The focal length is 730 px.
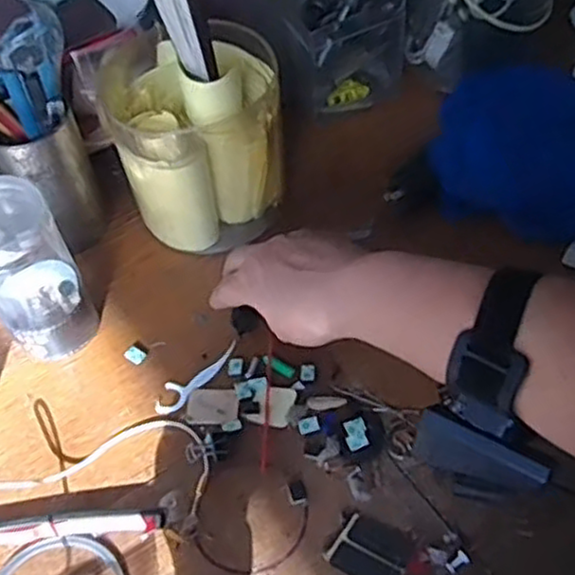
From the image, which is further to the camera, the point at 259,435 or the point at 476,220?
the point at 476,220

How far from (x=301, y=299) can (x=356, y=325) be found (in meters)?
0.036

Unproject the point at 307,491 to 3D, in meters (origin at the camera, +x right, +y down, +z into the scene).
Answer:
(0.013, 0.129, 0.451)

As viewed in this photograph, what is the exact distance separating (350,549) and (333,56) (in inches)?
15.63

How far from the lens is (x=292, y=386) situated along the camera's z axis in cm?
49.6

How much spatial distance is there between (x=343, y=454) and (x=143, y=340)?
0.572 ft

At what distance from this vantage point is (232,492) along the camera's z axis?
45.3 cm

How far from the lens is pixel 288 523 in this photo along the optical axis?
1.445 ft

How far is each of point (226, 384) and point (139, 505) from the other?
0.337 feet

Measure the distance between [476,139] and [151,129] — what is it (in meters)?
0.250

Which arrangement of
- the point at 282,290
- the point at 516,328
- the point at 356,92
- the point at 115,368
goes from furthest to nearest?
1. the point at 356,92
2. the point at 115,368
3. the point at 282,290
4. the point at 516,328

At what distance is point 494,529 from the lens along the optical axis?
0.425m

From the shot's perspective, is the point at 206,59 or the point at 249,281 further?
the point at 206,59

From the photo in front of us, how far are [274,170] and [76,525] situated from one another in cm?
29.2

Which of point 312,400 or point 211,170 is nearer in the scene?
point 312,400

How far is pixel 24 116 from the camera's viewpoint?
20.54 inches

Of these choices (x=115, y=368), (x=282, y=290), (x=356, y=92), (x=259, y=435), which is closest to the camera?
(x=282, y=290)

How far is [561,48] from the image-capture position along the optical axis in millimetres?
697

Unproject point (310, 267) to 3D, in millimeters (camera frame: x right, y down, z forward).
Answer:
(13, -11, 421)

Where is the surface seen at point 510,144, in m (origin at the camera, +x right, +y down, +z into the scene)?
(0.172, -0.109, 0.572)

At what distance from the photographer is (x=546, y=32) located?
2.291 ft

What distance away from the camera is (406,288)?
363mm

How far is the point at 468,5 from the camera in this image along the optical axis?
59.7 cm
